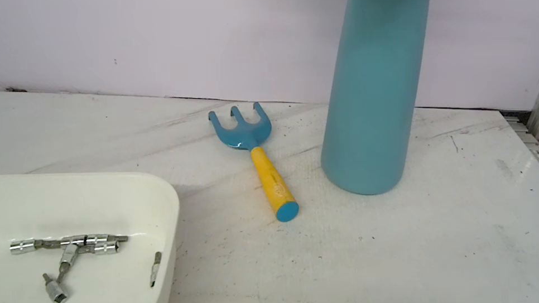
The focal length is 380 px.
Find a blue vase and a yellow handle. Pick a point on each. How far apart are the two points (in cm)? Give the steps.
Blue vase: pixel (381, 42), depth ≈ 33.7 cm
Yellow handle: pixel (285, 207), depth ≈ 38.0 cm
Gap across the image ≈ 17.0 cm
Depth gap = 38.0 − 33.7 = 4.3 cm
Total distance = √(gap across the image² + depth gap²) = √(17.0² + 4.3²) = 17.5 cm
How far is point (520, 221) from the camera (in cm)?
41.1
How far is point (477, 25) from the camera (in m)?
0.529
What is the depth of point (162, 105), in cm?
55.7
